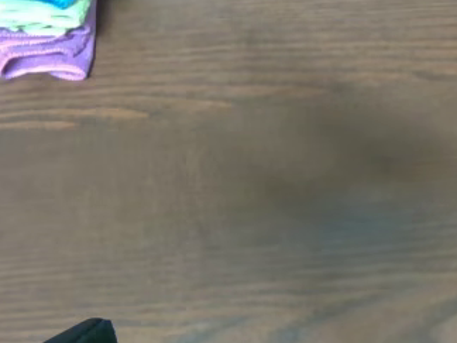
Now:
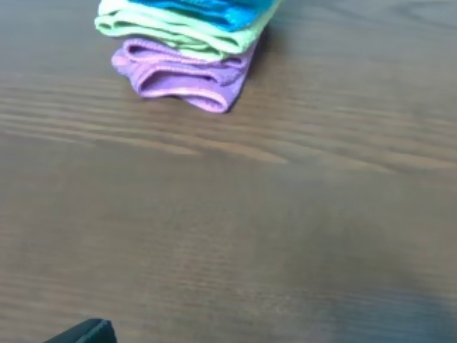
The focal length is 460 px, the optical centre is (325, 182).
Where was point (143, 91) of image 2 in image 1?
[5, 74]
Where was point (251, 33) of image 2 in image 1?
[84, 1]
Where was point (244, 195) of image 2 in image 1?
[119, 153]
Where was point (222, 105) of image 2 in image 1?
[80, 74]
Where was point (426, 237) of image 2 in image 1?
[261, 157]
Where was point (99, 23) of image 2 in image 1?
out of view
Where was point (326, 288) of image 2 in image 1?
[192, 214]
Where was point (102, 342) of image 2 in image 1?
on the gripper
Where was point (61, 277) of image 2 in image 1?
[0, 251]
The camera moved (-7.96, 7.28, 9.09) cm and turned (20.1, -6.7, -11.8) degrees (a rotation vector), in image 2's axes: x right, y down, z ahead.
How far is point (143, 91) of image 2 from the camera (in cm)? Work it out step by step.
Same point in image 1: (5, 74)
Lens distortion: small
With the camera's turn undone = (5, 74) rotated by (-20.1, 6.7, 11.8) degrees = (99, 187)
Shift in y = 187 - 91 = 96 px
Pixels from centre = 187 - 182 = 5 px
Depth = (focal length * move down - pixels from centre * move ahead) / shift = (460 * 7.28 - 5 * 9.09) / 96 = (3348.8 - 45.45) / 96 = 3303.35 / 96 = 34.4 cm
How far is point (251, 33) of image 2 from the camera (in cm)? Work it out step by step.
Same point in image 1: (84, 1)
Lens distortion: small
With the camera's turn undone = (84, 1) rotated by (-20.1, 6.7, 11.8) degrees = (186, 140)
Shift in y = 140 - 33 = 107 px
Pixels from centre = 140 - 182 = -42 px
Depth = (focal length * move down - pixels from centre * move ahead) / shift = (460 * 7.28 - (-42) * 9.09) / 107 = (3348.8 - (-381.78)) / 107 = 3730.58 / 107 = 34.9 cm
